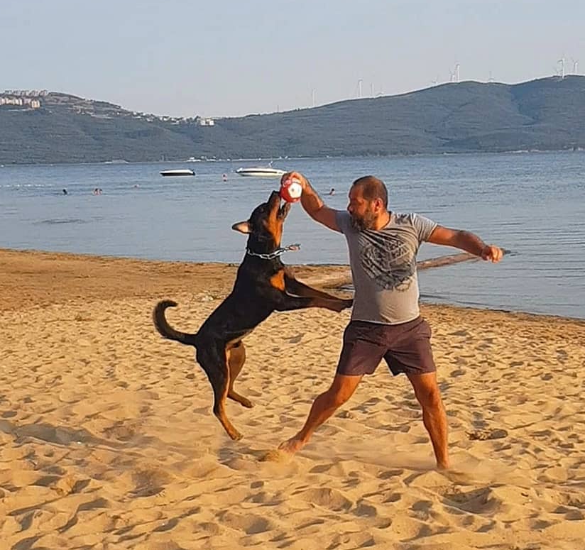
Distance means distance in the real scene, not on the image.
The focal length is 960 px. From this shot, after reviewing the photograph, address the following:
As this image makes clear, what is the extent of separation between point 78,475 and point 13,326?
276 inches

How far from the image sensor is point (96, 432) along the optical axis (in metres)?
6.93

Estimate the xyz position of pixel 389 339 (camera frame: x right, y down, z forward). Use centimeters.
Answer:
(54, 36, 538)

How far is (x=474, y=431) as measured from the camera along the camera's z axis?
6757 mm

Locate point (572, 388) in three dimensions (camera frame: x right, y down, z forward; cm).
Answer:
(243, 99, 830)

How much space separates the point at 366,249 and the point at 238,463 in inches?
64.9

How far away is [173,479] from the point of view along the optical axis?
5.68 m

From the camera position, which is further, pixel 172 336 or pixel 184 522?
pixel 172 336

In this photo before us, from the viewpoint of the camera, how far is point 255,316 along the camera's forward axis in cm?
583

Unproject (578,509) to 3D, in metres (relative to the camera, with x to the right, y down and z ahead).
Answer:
(1.52, 1.24, 5.06)

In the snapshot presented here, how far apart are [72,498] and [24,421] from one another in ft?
6.53

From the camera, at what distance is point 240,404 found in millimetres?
7535

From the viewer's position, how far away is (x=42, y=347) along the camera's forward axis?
10.5 metres

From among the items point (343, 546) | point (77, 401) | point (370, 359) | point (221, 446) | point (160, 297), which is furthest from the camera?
point (160, 297)

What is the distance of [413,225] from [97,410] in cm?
336

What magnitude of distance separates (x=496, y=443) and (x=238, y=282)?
2120mm

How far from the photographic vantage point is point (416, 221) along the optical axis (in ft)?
17.7

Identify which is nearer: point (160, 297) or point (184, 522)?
point (184, 522)

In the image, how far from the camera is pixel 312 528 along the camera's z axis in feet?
15.8

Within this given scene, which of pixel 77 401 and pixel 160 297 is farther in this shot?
pixel 160 297

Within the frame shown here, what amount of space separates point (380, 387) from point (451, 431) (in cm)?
147

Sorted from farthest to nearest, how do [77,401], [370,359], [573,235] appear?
[573,235], [77,401], [370,359]

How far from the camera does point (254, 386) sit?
8.36 metres
